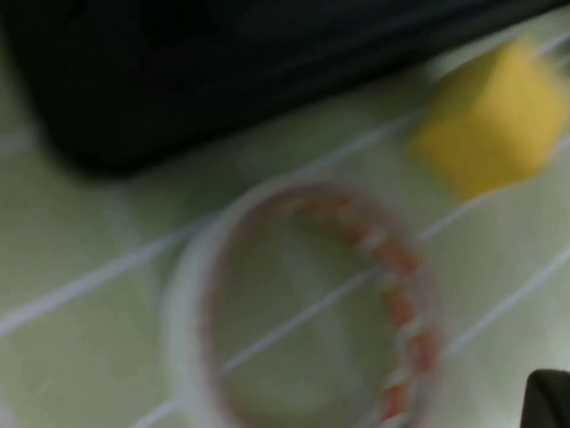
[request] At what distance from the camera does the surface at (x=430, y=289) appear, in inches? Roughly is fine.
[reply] 10in
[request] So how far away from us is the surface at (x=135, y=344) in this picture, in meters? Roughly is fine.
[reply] 0.21m
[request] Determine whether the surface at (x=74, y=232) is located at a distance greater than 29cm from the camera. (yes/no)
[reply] no
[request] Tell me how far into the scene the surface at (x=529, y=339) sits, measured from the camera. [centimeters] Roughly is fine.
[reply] 30cm
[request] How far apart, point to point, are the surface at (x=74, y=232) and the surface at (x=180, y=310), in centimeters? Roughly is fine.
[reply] 4cm
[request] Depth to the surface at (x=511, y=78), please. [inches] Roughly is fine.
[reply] 10in
